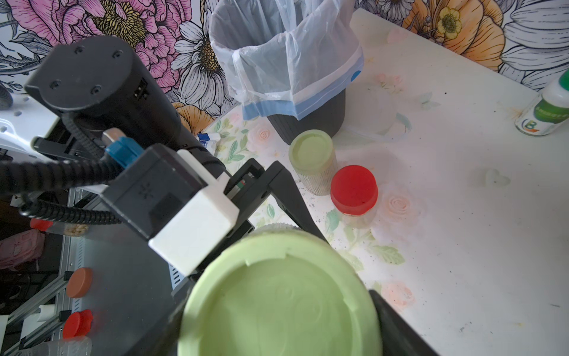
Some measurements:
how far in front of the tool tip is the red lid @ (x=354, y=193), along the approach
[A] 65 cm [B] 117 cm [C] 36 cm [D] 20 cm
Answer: [D]
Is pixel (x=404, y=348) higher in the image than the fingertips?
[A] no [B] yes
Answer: [A]
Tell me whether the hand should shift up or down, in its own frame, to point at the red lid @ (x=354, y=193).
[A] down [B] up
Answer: [A]
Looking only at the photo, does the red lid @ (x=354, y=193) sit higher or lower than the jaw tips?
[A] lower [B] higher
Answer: [B]
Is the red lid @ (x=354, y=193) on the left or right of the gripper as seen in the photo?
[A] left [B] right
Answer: [B]
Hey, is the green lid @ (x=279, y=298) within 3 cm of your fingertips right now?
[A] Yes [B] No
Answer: [A]
